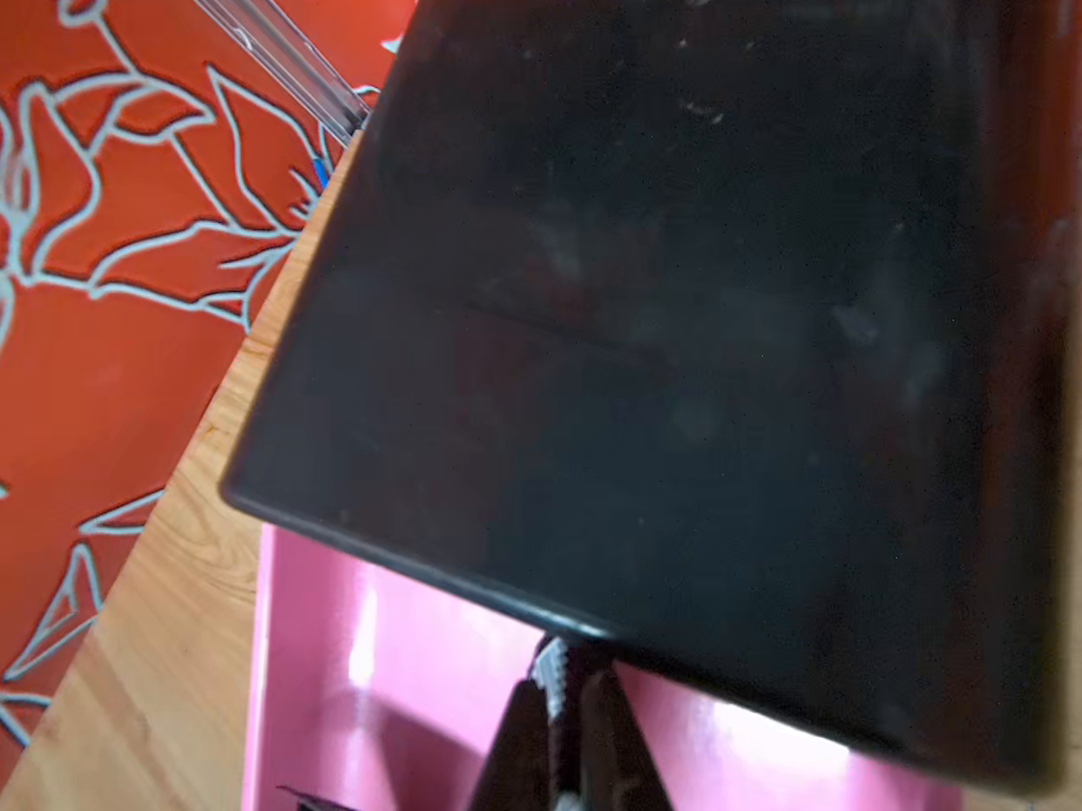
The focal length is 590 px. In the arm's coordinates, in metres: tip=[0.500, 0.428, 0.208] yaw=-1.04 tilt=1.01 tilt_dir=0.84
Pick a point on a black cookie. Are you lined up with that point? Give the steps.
Black cookie: at (557, 665)
Going straight down, the gripper lands at: (568, 711)
Offset right in the picture ≈ -0.002 m
Offset up in the picture ≈ 0.006 m
Picture right, in the arm's axes = (cos(yaw), sin(yaw)) = (cos(-1.04), sin(-1.04)) = (0.506, -0.862)
Picture up, in the arm's axes = (-sin(yaw), cos(yaw)) = (0.862, 0.506)
Move = offset right * picture right + offset up * picture up = -0.002 * (0.506, -0.862) + 0.006 * (0.862, 0.506) = (0.004, 0.005) m
New position = tip + move = (0.500, 0.428) + (0.004, 0.005) = (0.504, 0.433) m
Distance to move = sqrt(0.004^2 + 0.005^2) = 0.006 m
Lined up (within 0.02 m)? 0.006 < 0.02, so yes
